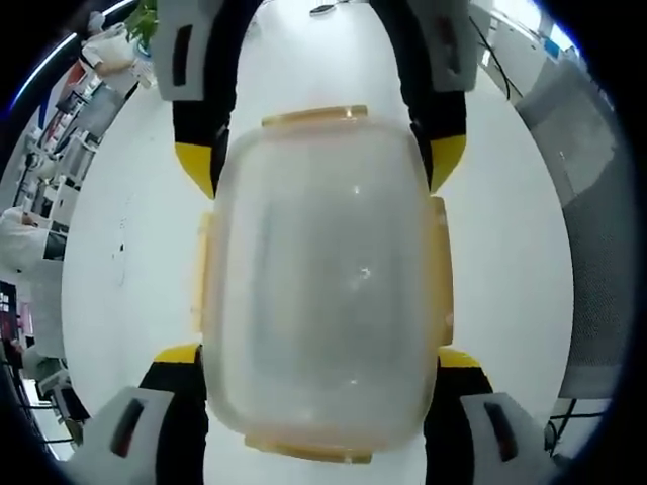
Prompt: Camera-wise, the spot at pixel (x=390, y=84) or the spot at pixel (x=494, y=208), which is closer? Answer in JSON.
Response: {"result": "spot at pixel (x=494, y=208)"}

Prompt: The spot at pixel (x=274, y=94) vs the spot at pixel (x=459, y=267): is the first one farther from the camera? Answer in JSON.
Response: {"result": true}

Prompt: What's the depth to the spot at pixel (x=471, y=309)? In inches, please. Answer in JSON.
Response: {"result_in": 5.2}

Prompt: Range to the spot at pixel (x=498, y=295)? In inches, please. Answer in JSON.
Response: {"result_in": 5.1}

Prompt: Distance from the spot at pixel (x=390, y=84) to the spot at pixel (x=477, y=318)? In inches, please. Answer in JSON.
Response: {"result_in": 10.6}

Prompt: How far is the spot at pixel (x=477, y=318) from me, looking through this camera? In inches, please. Answer in JSON.
Response: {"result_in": 5.1}

Prompt: Determine the distance from the spot at pixel (x=498, y=295) to the spot at pixel (x=494, y=208). In inches, please. Answer in JSON.
Response: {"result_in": 3.0}

